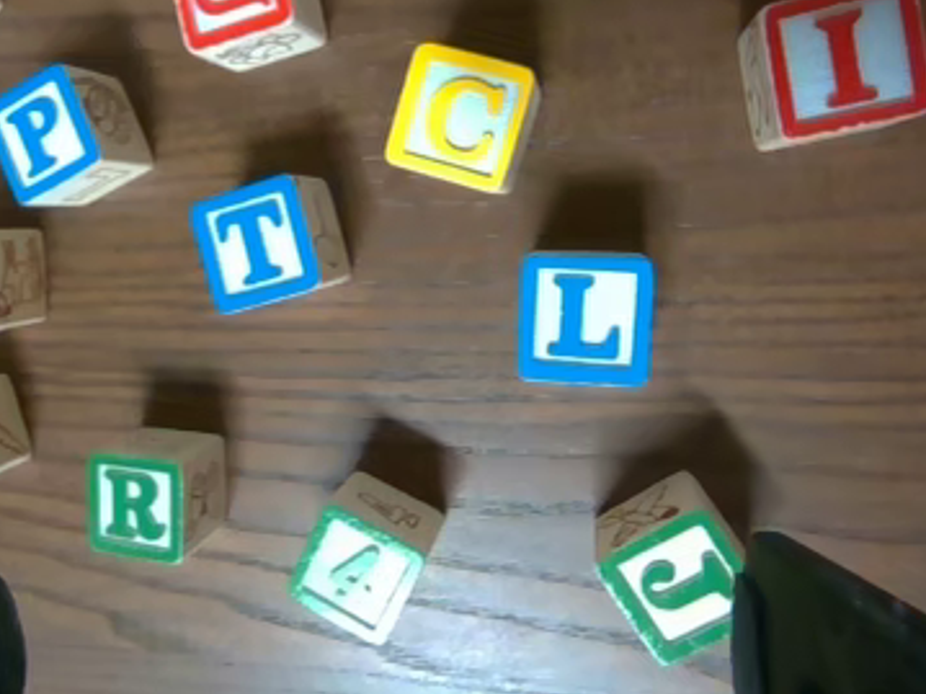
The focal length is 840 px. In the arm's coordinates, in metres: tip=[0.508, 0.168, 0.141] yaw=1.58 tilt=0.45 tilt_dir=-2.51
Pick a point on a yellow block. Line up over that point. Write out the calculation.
Yellow block: pixel (470, 91)
Going straight down, the gripper lands at: (499, 414)
Gap right in the image ~ -0.003 m
Gap up in the image ~ 0.082 m
Image right, in the arm's axes = (cos(yaw), sin(yaw)) = (cos(1.58), sin(1.58)) = (-0.009, 1.000)
Image up, in the arm's axes = (-sin(yaw), cos(yaw)) = (-1.000, -0.009)
Move = gap right * image right + gap up * image up = -0.003 * (-0.009, 1.000) + 0.082 * (-1.000, -0.009) = (-0.082, -0.004) m
Goal = tip + move = (0.508, 0.168) + (-0.082, -0.004) = (0.426, 0.164) m
Length of the move = sqrt((-0.082)**2 + (-0.004)**2) = 0.082 m
Already lined up (within 0.02 m)? 0.082 >= 0.02, so no
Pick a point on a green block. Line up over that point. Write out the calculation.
Green block: pixel (669, 571)
Going straight down, the gripper lands at: (499, 414)
Gap right in the image ~ 0.045 m
Gap up in the image ~ -0.030 m
Image right, in the arm's axes = (cos(yaw), sin(yaw)) = (cos(1.58), sin(1.58)) = (-0.009, 1.000)
Image up, in the arm's axes = (-sin(yaw), cos(yaw)) = (-1.000, -0.009)
Move = gap right * image right + gap up * image up = 0.045 * (-0.009, 1.000) + (-0.030) * (-1.000, -0.009) = (0.030, 0.045) m
Goal = tip + move = (0.508, 0.168) + (0.030, 0.045) = (0.538, 0.213) m
Length of the move = sqrt(0.030**2 + 0.045**2) = 0.054 m
Already lined up (within 0.02 m)? 0.054 >= 0.02, so no
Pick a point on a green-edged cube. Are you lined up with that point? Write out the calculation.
Green-edged cube: pixel (161, 488)
Going straight down, the gripper lands at: (499, 414)
Gap right in the image ~ -0.088 m
Gap up in the image ~ -0.021 m
Image right, in the arm's axes = (cos(yaw), sin(yaw)) = (cos(1.58), sin(1.58)) = (-0.009, 1.000)
Image up, in the arm's axes = (-sin(yaw), cos(yaw)) = (-1.000, -0.009)
Move = gap right * image right + gap up * image up = -0.088 * (-0.009, 1.000) + (-0.021) * (-1.000, -0.009) = (0.022, -0.088) m
Goal = tip + move = (0.508, 0.168) + (0.022, -0.088) = (0.530, 0.080) m
Length of the move = sqrt(0.022**2 + (-0.088)**2) = 0.091 m
Lined up (within 0.02 m)? 0.091 >= 0.02, so no
